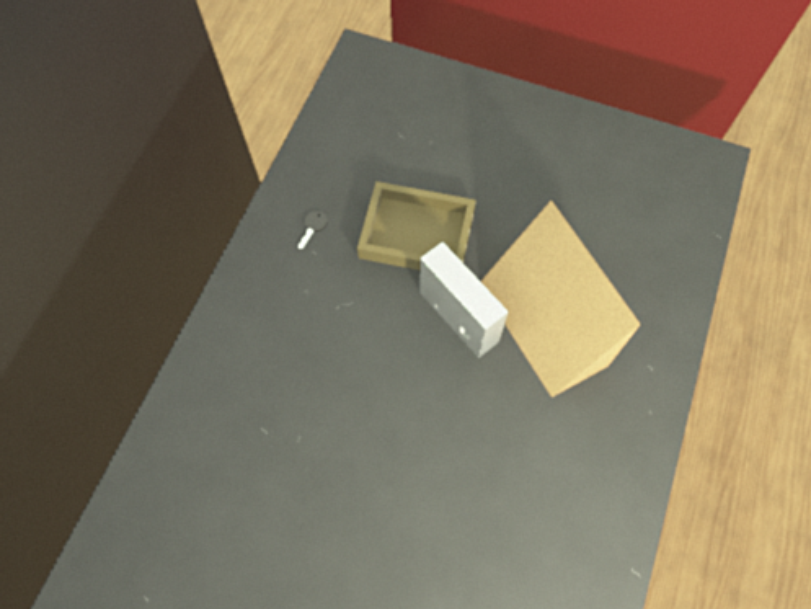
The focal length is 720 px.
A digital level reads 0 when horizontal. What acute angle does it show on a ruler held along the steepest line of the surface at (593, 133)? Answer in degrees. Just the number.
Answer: 0
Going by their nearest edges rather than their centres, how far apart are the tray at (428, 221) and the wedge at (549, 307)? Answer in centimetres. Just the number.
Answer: 2
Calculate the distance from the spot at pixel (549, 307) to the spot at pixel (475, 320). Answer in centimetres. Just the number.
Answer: 8
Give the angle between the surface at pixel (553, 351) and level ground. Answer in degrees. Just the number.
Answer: 59
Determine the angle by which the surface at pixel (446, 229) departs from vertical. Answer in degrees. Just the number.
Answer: 90
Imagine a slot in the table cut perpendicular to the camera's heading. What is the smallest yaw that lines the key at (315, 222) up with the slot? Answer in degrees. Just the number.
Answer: 73
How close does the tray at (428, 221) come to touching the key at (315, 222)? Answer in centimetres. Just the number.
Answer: 5
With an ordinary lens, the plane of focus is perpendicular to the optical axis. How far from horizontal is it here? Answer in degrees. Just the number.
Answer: 24
